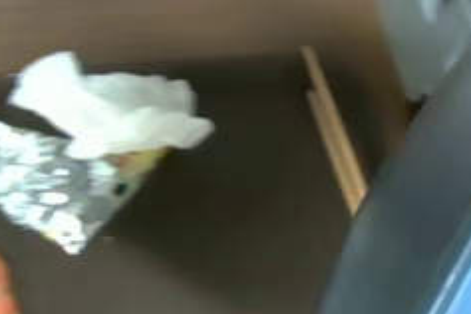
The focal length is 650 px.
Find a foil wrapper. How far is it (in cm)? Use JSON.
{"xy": [60, 195], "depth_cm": 40.8}
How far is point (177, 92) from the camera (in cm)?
45.7
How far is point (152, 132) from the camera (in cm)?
43.2
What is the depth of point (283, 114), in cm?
48.4
